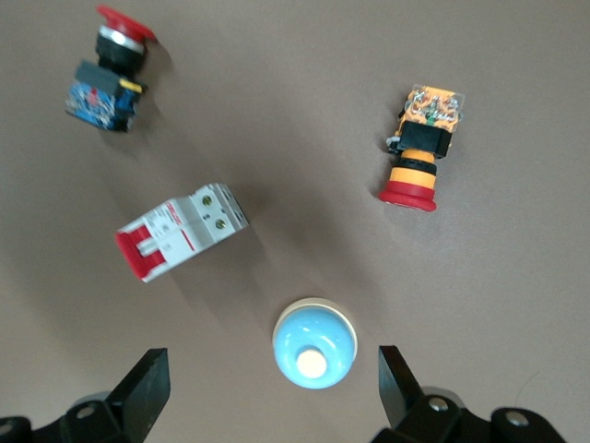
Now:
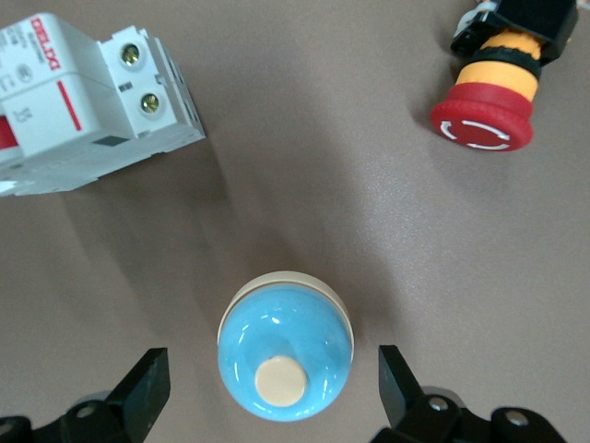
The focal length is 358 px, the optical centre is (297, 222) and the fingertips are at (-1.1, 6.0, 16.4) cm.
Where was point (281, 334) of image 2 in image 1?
[309, 337]
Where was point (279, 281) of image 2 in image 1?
[305, 305]
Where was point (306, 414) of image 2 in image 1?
[331, 383]
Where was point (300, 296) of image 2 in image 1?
[318, 313]
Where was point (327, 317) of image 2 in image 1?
[335, 324]
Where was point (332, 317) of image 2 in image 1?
[338, 324]
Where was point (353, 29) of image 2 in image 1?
[327, 148]
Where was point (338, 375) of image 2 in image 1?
[347, 357]
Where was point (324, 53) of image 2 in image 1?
[312, 165]
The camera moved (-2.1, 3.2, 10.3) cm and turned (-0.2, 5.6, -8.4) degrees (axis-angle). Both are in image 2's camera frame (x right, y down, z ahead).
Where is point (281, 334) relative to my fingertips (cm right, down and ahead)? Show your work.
Match in image 1: (309, 337)
Lens distortion: small
With the camera's turn undone = (309, 337) rotated by (0.2, -5.6, 8.4) degrees = (257, 334)
Parallax in x = 257 - 281 = -24 px
Pixels from centre = 257 - 297 = -40 px
Depth = (focal length * move right - pixels from centre * move ahead) / parallax = (358 * (-2.1) - (-40) * 10.3) / (-24) = (-751.8 - (-412)) / (-24) = -339.8 / (-24) = 14.2 cm
Right of the camera = (x - centre x) * depth / focal length = (281 - 297) * 14.2 / 358 = -0.6 cm
Down from the camera = (y - centre y) * depth / focal length = (334 - 222) * 14.2 / 358 = 4.4 cm
Offset = (right, down, depth) - fingertips = (-0.6, 4.4, 14.2) - (-1.1, 6.0, 16.4) = (0.5, -1.6, -2.2) cm
If I closed now, would that point be between the fingertips? maybe
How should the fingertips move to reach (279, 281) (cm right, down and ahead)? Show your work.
Match in image 1: (305, 305)
Lens distortion: small
With the camera's turn undone = (305, 305) rotated by (0.2, -5.6, 8.4) degrees = (258, 302)
Parallax in x = 258 - 279 = -21 px
Pixels from centre = 258 - 297 = -39 px
Depth = (focal length * move right - pixels from centre * move ahead) / parallax = (358 * (-2.1) - (-39) * 10.3) / (-21) = (-751.8 - (-401.7)) / (-21) = -350.1 / (-21) = 16.7 cm
Right of the camera = (x - centre x) * depth / focal length = (279 - 297) * 16.7 / 358 = -0.8 cm
Down from the camera = (y - centre y) * depth / focal length = (281 - 222) * 16.7 / 358 = 2.8 cm
Offset = (right, down, depth) - fingertips = (-0.8, 2.8, 16.7) - (-1.1, 6.0, 16.4) = (0.3, -3.2, 0.3) cm
If I closed now, would that point be between the fingertips? no
